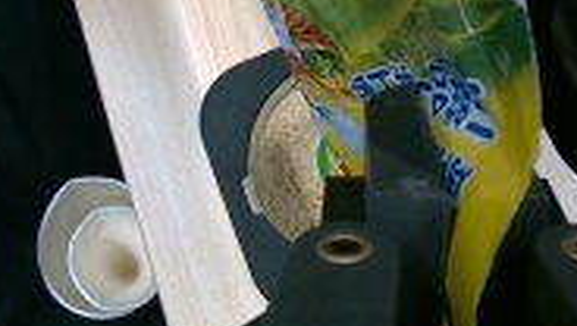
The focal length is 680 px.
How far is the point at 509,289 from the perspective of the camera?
0.259 feet

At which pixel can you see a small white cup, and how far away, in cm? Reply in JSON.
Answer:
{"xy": [95, 252], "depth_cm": 42.8}

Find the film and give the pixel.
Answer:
[490, 183]

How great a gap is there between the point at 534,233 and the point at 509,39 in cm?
2.3

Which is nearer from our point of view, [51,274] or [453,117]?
[453,117]

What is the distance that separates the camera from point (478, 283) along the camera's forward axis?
80mm

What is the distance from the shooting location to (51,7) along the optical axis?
0.399m

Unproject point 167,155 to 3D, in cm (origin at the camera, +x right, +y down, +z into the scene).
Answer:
(-4.7, -0.4, 27.8)

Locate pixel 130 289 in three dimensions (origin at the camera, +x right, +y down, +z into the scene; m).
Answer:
(-0.093, 0.075, 0.435)

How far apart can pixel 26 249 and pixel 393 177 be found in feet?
1.157

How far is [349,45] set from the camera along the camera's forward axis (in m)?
0.102

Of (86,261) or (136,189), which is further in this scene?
(86,261)

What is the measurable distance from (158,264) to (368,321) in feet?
0.711

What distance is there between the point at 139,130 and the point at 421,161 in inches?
8.35

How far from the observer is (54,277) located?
40.3cm

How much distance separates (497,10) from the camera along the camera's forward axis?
2.87 inches

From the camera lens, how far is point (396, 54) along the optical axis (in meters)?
0.092

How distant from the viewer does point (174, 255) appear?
27.0cm

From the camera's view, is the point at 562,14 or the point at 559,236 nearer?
the point at 559,236
